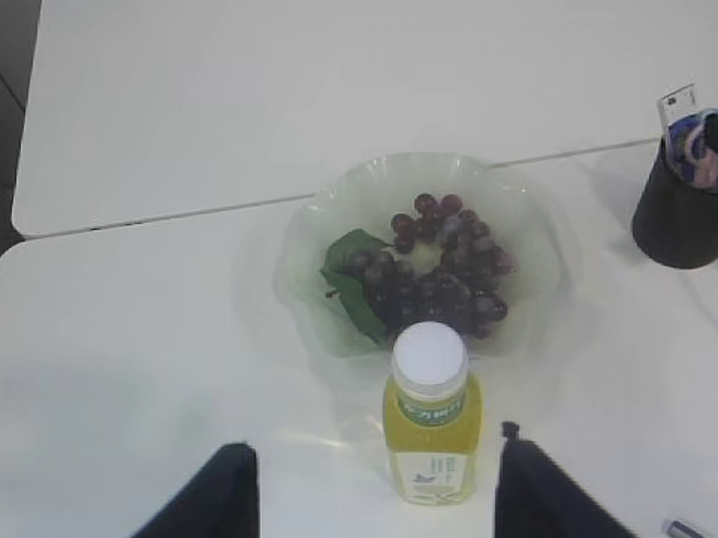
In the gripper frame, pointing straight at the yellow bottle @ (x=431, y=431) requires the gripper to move down.
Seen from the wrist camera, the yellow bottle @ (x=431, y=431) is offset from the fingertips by 3.6 cm right.
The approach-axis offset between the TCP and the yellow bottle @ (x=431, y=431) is 27.6 cm.
